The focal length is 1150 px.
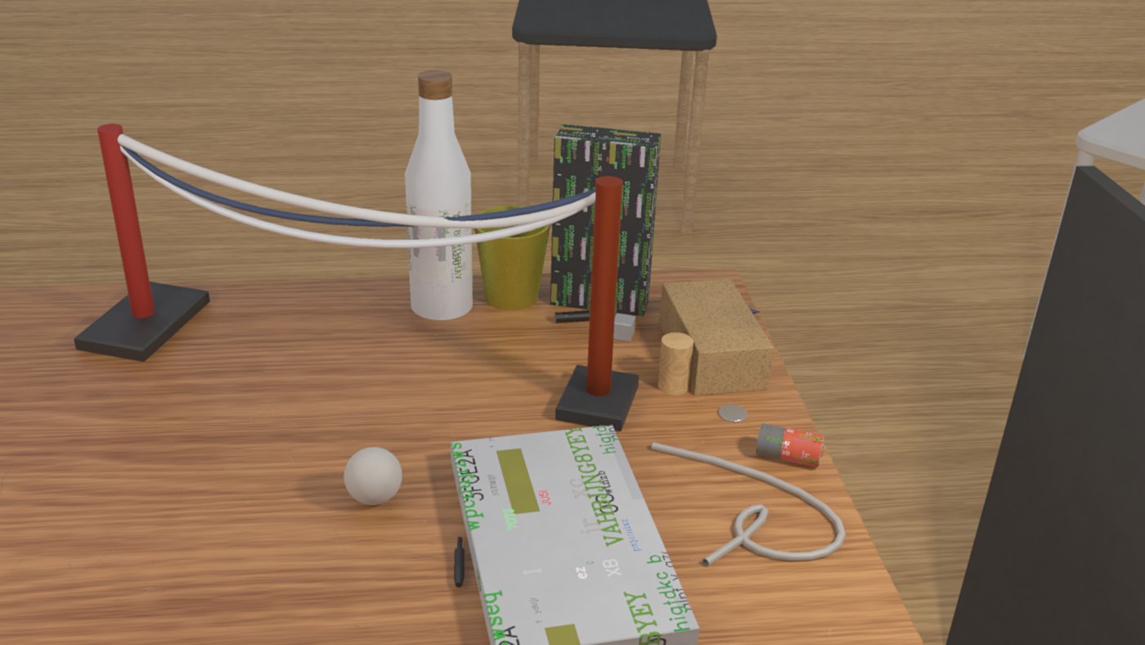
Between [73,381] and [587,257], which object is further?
[587,257]

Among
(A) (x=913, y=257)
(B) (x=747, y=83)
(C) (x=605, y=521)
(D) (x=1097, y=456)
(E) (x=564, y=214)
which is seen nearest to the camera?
(C) (x=605, y=521)

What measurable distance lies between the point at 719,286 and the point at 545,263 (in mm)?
1445

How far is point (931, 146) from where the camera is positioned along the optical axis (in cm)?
318.2

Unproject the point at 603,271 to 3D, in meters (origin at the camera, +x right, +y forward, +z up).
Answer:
(0.024, 0.911, 0.040)

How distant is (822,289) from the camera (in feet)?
8.043

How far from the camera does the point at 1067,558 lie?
125.0cm

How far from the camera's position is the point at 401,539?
2.732ft

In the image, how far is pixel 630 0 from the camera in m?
2.664

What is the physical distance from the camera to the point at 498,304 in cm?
111.9

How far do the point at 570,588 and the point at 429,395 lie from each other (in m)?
0.280

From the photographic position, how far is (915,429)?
6.625 feet

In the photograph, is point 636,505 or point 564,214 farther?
point 564,214

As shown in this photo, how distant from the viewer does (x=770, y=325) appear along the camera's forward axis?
2314mm

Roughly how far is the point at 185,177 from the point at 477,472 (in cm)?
221.9

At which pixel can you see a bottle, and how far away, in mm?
(438, 196), 1036 mm

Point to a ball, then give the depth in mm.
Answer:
(373, 475), 839 mm

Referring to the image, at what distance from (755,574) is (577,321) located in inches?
14.26

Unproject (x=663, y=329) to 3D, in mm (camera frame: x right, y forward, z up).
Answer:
(87, 1093, -7)
